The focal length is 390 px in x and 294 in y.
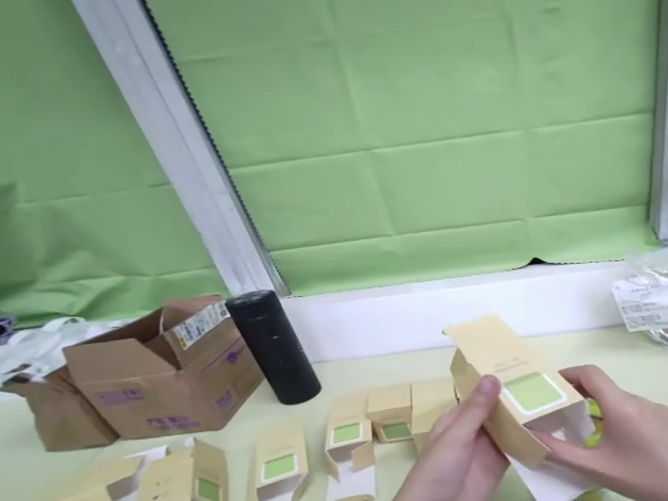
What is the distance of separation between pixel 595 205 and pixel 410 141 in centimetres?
35.2

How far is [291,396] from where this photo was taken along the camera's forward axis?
604mm

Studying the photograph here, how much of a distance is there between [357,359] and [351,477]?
28.4 centimetres

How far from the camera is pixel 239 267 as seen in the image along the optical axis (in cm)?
75.8

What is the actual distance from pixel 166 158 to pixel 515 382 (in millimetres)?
658

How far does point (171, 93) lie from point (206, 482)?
666 mm

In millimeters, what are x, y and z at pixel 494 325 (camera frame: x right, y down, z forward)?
(126, 79, 289)

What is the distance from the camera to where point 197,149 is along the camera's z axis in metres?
0.693

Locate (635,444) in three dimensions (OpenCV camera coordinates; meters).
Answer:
(0.170, 0.149, 0.177)

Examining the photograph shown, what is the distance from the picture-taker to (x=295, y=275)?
2.651 ft

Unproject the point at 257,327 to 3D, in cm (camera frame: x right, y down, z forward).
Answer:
(-9.7, 13.8, 56.1)

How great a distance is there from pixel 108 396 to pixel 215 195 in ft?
1.335

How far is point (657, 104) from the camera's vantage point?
0.520m

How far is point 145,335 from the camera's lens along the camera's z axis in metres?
0.713

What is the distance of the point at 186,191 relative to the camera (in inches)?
28.27

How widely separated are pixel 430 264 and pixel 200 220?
15.66 inches

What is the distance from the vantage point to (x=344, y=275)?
783 millimetres

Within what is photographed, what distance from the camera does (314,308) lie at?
67.8 cm
